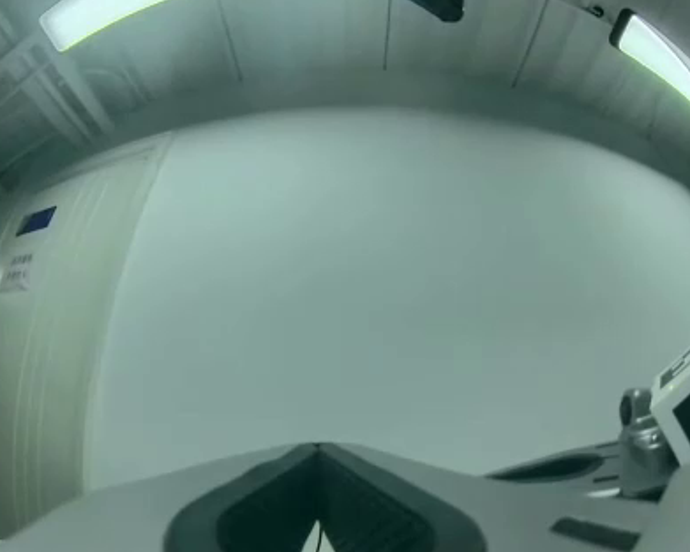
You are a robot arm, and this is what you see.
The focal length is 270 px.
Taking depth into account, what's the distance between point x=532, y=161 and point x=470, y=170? about 29.8 centimetres
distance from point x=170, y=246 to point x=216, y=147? about 41.0 centimetres
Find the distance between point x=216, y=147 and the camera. about 83.3 centimetres
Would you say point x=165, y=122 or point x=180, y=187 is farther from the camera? point x=165, y=122
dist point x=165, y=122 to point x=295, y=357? about 114.0 centimetres
